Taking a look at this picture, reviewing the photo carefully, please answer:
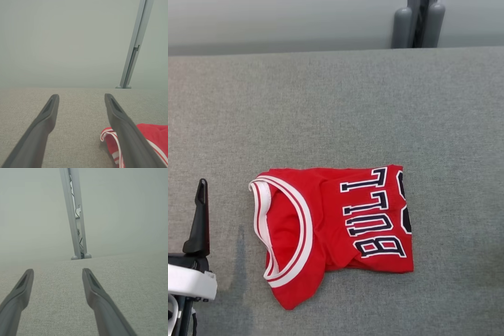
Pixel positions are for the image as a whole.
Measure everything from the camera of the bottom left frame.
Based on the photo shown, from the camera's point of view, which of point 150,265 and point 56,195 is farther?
point 56,195

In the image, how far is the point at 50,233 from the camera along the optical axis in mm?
642

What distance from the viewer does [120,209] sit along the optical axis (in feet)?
2.02

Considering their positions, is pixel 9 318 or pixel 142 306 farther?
pixel 142 306

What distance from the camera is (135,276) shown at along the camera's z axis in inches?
11.65

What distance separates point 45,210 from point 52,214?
0.04 m

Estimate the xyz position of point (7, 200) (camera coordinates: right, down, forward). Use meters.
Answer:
(-0.384, -0.267, 0.561)

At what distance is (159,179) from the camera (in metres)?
0.57

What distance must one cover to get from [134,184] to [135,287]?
0.48m

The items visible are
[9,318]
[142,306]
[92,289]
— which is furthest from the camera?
[142,306]

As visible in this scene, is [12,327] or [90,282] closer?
[12,327]

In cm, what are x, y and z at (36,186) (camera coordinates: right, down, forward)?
(-21.9, -30.9, 55.1)

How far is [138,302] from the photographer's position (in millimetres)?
228

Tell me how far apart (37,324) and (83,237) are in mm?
530

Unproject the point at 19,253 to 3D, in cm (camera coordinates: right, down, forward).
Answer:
(-39.3, 0.6, 68.1)

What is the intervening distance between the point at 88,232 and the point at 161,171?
368 millimetres

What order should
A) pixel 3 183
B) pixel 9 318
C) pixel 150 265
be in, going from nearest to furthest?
1. pixel 9 318
2. pixel 150 265
3. pixel 3 183

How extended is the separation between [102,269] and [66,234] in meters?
0.38

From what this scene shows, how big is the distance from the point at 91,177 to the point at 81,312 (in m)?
0.55

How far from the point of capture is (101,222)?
64.0 centimetres

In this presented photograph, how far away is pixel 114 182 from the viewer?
0.57 meters

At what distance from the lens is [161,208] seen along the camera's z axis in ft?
2.03

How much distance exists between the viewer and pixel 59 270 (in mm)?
342
